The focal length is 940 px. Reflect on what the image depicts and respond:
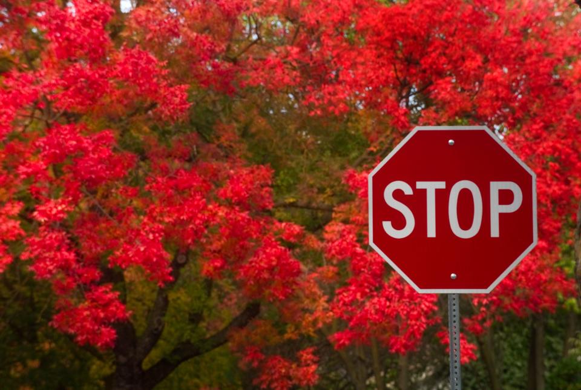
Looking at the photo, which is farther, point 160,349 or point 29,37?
point 160,349

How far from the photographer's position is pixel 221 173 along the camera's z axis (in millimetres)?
13945

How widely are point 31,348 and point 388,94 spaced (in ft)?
30.7

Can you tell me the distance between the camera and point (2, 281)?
696 inches

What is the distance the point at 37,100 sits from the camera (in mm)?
13891

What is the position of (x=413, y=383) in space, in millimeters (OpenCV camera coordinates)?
(3820, 5857, 29172)

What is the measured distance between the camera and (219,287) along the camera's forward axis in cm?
2058

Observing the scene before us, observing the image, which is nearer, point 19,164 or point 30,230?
point 19,164

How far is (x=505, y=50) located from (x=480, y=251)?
10.5 m

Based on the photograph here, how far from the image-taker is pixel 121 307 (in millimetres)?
13078

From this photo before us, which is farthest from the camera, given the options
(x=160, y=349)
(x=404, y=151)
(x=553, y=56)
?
(x=160, y=349)

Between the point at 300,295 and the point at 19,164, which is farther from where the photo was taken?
the point at 300,295

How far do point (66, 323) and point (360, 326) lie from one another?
4.37m

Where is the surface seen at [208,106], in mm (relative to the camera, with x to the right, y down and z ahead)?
(-1388, -1491, 15844)

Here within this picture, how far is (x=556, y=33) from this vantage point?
1501cm

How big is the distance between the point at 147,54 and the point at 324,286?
12.1 metres

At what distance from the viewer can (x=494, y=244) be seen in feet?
15.4

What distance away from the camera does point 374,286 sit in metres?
13.9

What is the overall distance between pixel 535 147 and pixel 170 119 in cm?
543

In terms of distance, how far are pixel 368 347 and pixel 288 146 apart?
1341cm

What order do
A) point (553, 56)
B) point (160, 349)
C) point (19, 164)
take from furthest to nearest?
1. point (160, 349)
2. point (553, 56)
3. point (19, 164)

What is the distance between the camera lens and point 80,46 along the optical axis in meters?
12.7

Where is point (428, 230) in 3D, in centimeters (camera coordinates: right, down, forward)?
(70, 18, 474)
